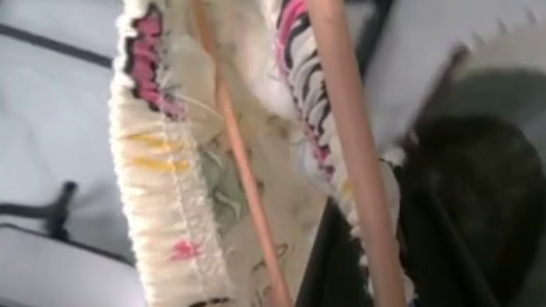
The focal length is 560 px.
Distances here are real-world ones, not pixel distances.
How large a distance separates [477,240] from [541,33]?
0.436m

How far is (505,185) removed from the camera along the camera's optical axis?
0.988 meters

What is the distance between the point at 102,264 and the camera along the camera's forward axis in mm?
779

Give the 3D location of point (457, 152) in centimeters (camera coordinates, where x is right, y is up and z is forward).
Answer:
(34.8, 0.2, 102.4)

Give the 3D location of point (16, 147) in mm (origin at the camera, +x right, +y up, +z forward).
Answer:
(-469, 8, 1080)

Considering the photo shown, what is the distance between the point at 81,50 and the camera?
1.136m

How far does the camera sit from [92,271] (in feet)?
2.537

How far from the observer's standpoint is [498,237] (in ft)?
3.205

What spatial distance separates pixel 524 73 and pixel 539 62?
0.113ft

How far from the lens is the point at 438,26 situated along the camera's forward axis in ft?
3.852

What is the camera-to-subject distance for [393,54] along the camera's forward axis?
115.3cm

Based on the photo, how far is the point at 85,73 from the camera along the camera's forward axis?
112.4 cm

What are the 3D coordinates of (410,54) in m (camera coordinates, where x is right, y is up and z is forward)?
(0.288, 0.205, 1.154)

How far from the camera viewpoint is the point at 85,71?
1.126 meters
